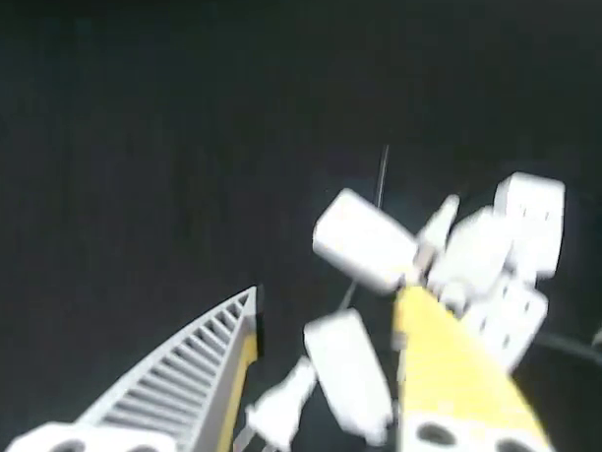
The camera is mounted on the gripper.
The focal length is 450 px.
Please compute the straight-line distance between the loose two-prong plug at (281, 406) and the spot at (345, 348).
My estimate is 4.0 cm.
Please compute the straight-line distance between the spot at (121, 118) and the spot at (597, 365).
My estimate is 29.2 cm.
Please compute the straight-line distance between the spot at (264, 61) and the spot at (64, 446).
My estimate is 25.8 cm.
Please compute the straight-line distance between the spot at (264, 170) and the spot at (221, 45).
My estimate is 9.6 cm.
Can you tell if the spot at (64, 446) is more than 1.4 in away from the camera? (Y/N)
Y
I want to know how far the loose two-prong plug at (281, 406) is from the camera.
It's roughly 20.8 cm from the lens.
